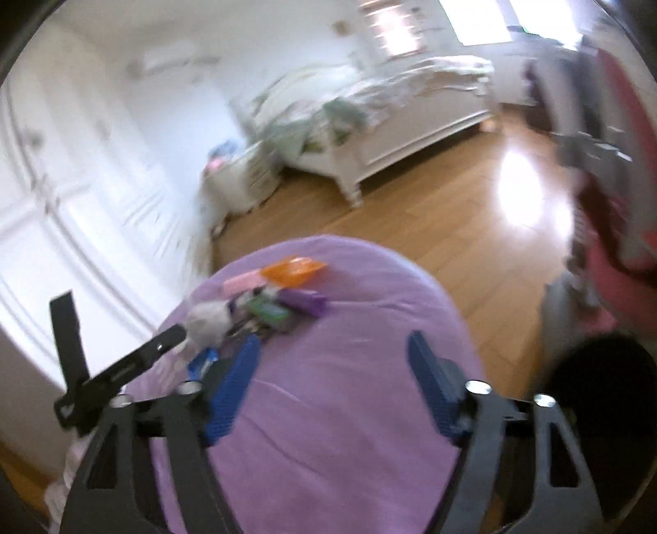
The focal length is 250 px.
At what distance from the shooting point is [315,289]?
0.325m

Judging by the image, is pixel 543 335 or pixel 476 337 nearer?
pixel 543 335

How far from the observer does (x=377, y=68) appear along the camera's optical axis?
2.916m

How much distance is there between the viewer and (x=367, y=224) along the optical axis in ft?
4.794

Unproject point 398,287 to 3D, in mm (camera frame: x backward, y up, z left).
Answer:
(-266, -15, -74)

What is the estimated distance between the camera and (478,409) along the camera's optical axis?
0.197ft

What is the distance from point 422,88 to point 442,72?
0.970ft

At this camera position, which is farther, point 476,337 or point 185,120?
point 185,120

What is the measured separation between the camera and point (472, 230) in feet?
3.498

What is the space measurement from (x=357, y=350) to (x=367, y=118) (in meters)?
1.494

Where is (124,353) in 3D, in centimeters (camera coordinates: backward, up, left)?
(-56.3, -24.4, 62.8)

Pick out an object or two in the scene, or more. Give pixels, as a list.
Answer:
- black bin [607,394]

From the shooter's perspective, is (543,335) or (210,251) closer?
(543,335)

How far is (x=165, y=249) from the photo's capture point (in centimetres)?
123.1

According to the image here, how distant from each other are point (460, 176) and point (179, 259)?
6.133 ft

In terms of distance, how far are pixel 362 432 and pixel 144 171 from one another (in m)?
2.026

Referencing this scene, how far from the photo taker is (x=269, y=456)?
0.612 feet

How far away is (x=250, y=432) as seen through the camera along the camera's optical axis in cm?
21.2
